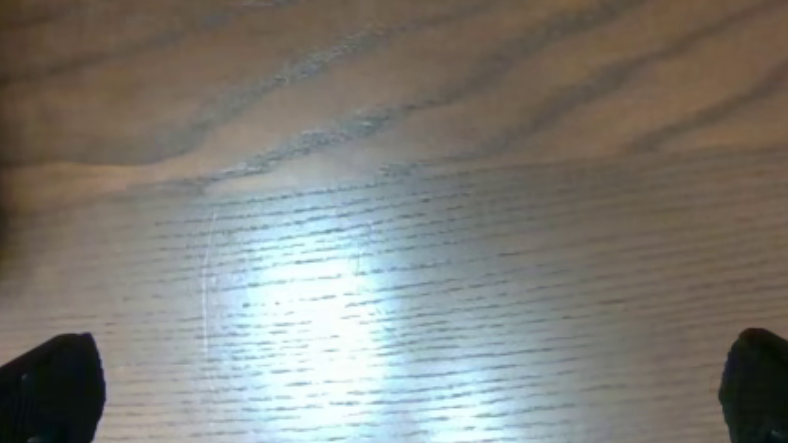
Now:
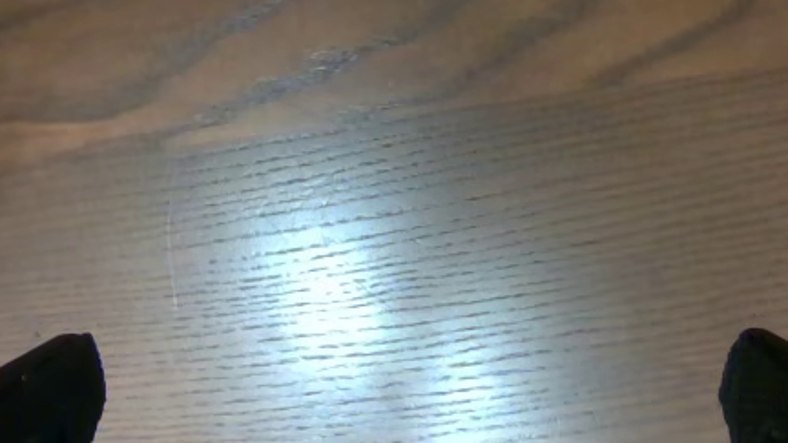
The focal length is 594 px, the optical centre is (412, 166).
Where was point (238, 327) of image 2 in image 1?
[266, 370]
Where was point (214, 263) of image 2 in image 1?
[247, 307]
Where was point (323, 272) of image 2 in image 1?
[355, 320]
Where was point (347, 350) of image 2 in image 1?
[373, 398]
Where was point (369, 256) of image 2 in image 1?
[401, 305]
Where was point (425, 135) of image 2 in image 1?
[463, 192]
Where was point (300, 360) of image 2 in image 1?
[326, 405]
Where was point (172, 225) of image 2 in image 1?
[208, 268]
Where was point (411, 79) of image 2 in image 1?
[452, 137]
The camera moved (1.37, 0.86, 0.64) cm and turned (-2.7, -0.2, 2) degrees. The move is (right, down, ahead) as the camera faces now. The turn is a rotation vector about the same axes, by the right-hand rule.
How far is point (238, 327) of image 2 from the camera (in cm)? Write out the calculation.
Same point in image 1: (266, 370)
Lens distortion: small
Without the rotation = (266, 370) rotated by (2.7, 0.2, -2) degrees = (277, 344)
Parallax in x = 277 − 238 = 39 px
Pixels from centre = 277 − 412 = -135 px
Depth = (focal length × move right − pixels from centre × move ahead) / parallax = (594 × 1.37 − (-135) × 0.64) / 39 = (813.78 − (-86.4)) / 39 = 900.18 / 39 = 23.1 cm
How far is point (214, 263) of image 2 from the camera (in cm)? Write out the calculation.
Same point in image 1: (247, 307)
Lens distortion: small
Without the rotation = (247, 307) rotated by (2.7, 0.2, -2) degrees = (255, 283)
Parallax in x = 255 − 214 = 41 px
Pixels from centre = 255 − 412 = -157 px
Depth = (focal length × move right − pixels from centre × move ahead) / parallax = (594 × 1.37 − (-157) × 0.64) / 41 = (813.78 − (-100.48)) / 41 = 914.26 / 41 = 22.3 cm
